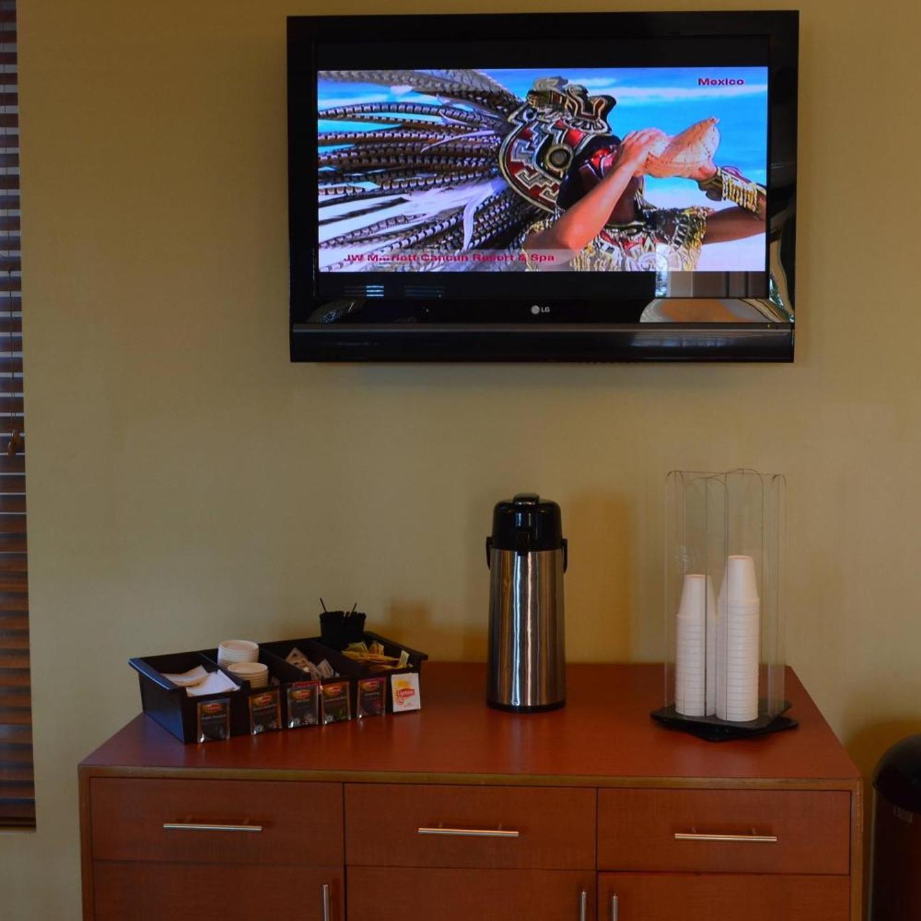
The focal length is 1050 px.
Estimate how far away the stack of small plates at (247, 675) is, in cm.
189.5
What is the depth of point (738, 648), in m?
1.84
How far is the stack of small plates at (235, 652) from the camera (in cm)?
198.8
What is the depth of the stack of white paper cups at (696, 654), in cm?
187.2
